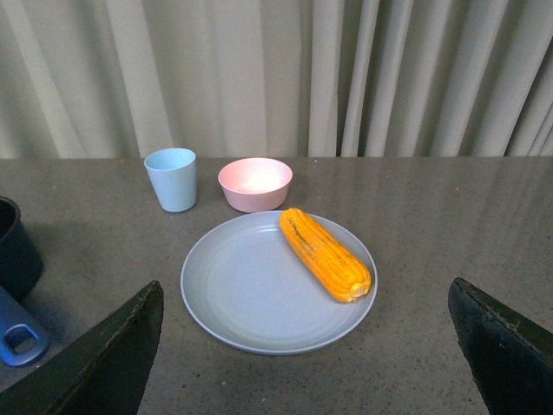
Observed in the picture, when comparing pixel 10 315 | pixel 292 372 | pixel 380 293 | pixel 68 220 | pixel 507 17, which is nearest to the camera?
pixel 10 315

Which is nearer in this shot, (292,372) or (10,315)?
(10,315)

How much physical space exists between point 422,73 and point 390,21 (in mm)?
115

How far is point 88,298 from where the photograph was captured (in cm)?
40.2

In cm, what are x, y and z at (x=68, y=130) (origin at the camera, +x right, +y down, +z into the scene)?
(-42.4, -15.6, 69.9)

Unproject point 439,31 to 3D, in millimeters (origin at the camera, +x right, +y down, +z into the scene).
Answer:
(275, -296, 580)

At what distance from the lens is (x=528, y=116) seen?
0.665 m

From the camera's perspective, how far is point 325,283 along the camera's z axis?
385 mm

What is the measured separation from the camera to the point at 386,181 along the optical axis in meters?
0.645

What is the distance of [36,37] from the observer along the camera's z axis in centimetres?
58.4

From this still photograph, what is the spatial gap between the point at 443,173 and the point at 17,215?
2.263 feet

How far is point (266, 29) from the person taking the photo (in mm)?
577

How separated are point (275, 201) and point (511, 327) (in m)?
0.475

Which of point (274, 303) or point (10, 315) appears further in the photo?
point (274, 303)

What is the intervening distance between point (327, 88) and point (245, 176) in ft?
0.728

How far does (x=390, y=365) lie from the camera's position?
33.0cm

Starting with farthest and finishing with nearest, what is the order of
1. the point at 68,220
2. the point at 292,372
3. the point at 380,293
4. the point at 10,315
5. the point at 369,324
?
the point at 68,220
the point at 380,293
the point at 369,324
the point at 292,372
the point at 10,315

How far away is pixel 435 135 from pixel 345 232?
413mm

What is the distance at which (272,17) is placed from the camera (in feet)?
1.887

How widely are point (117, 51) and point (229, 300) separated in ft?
1.597

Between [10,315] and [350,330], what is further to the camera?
[350,330]

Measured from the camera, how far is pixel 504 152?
2.370ft

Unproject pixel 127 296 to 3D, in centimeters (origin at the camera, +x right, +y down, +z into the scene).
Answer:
(-17.6, 10.5, 40.5)
